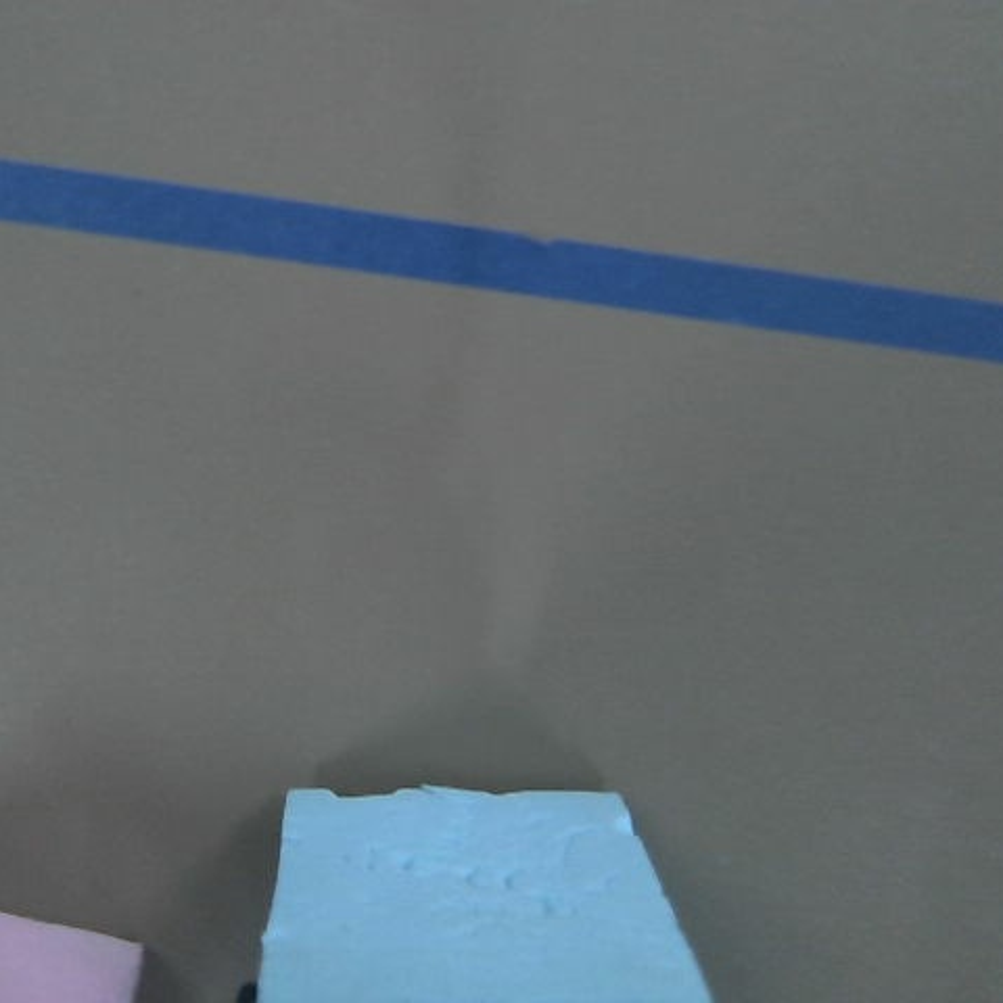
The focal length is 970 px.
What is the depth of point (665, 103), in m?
0.163
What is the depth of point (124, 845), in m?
0.185
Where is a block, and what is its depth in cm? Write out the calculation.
Position in the image: (431, 893)
Edge pixels: (274, 895), (663, 895)
Size in the image = 663 − 274 = 389 px
Physical size ≈ 5.9 cm
Depth = focal length × physical size ÷ size in the image = 970 × 5.9 ÷ 389 = 14.7 cm
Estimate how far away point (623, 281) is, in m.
0.168
